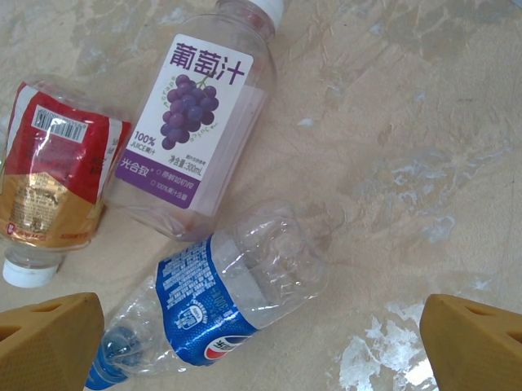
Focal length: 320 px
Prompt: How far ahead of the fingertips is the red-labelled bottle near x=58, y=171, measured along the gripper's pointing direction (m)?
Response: 0.094 m.

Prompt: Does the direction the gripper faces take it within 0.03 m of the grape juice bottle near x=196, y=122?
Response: Nope.

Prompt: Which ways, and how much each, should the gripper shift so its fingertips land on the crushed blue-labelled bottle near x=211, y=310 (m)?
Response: Left 0.025 m; down 0.050 m; forward 0.046 m.

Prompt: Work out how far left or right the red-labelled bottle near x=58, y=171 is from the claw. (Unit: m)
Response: Left 0.113 m.

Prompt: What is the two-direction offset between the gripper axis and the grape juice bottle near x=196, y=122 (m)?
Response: Left 0.037 m; up 0.027 m.

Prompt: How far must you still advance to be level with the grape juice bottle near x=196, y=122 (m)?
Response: 0.110 m.

